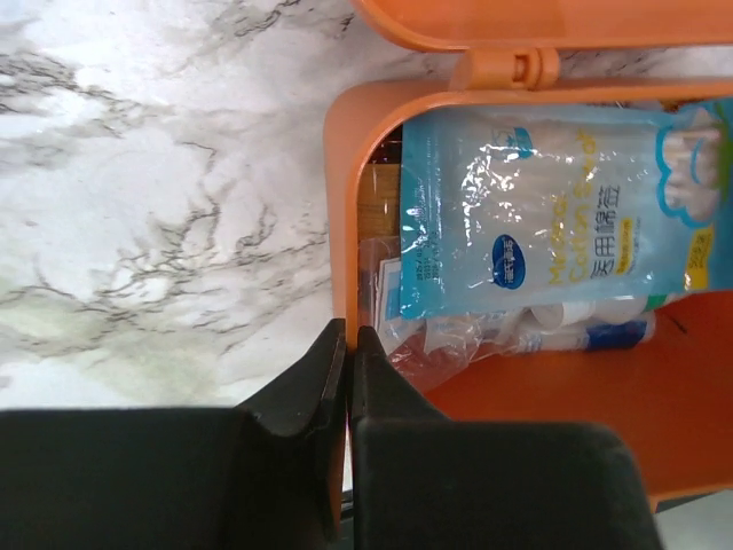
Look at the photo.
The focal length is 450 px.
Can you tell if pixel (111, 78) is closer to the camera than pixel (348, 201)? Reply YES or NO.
NO.
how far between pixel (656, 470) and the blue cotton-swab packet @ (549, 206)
5.0 in.
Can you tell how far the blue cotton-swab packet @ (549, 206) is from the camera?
7.3 in.
